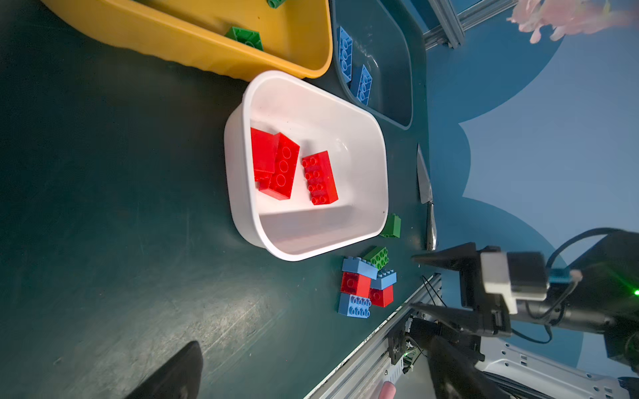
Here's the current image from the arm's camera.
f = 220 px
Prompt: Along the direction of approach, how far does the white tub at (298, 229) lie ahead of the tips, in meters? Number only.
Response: 0.198

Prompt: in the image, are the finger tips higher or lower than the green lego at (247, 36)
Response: lower

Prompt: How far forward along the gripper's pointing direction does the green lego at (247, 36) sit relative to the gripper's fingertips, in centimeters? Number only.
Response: 21.9

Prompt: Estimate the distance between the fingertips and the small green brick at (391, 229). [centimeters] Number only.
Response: 38.7

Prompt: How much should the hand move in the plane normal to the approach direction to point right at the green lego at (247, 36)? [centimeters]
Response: 6.5 left and 14.0 up

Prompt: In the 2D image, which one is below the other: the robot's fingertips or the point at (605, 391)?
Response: the point at (605, 391)

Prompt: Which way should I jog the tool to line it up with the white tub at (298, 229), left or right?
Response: left

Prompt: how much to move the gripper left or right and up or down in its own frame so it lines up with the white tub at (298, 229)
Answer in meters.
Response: 0.019 left and 0.057 down

